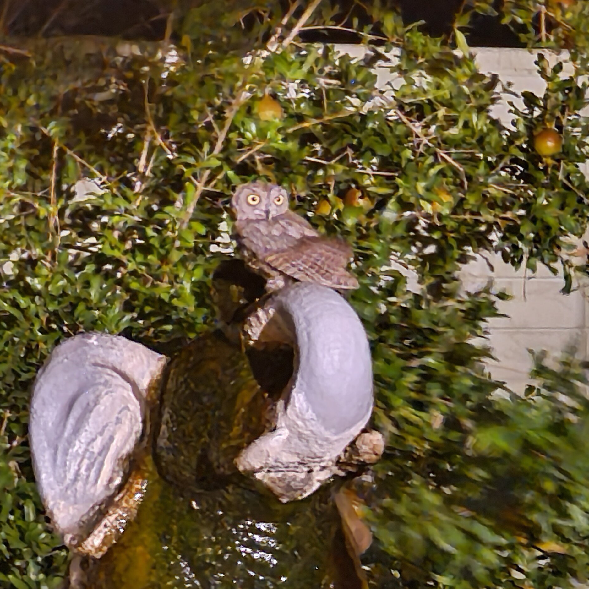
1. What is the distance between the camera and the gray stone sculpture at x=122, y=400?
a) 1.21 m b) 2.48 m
a
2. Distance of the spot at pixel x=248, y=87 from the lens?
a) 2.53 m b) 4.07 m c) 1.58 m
c
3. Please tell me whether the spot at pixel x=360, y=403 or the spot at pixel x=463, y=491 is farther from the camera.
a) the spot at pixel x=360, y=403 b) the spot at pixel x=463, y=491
b
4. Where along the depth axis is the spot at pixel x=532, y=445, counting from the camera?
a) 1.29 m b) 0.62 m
a
